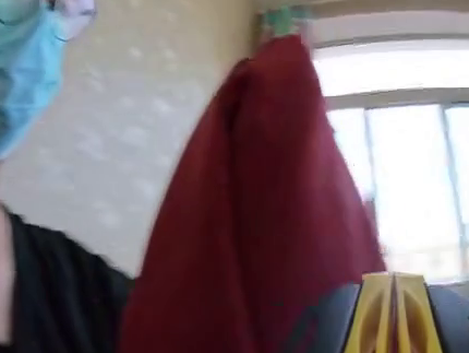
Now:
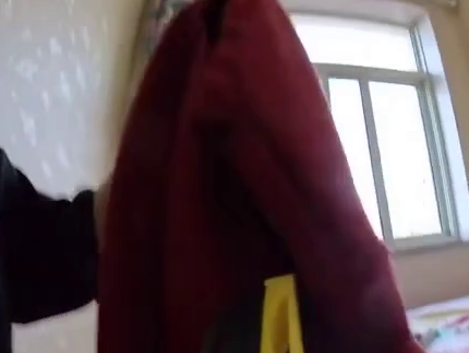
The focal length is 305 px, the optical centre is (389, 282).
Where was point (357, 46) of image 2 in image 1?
out of view
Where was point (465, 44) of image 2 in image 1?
out of view
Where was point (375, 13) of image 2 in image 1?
out of view
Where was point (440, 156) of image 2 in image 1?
out of view
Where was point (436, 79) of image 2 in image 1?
out of view
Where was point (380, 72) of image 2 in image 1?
out of view
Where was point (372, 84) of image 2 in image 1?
out of view
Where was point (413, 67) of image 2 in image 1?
out of view
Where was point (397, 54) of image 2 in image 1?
out of view
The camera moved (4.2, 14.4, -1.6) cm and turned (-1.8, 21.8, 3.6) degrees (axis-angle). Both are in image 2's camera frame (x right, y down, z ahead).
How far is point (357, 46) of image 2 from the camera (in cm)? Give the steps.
Match in image 1: out of view, so can't triangulate
Depth ~ 204.9 cm
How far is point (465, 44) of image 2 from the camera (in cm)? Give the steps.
Match in image 1: out of view, so can't triangulate
Depth ~ 215.3 cm
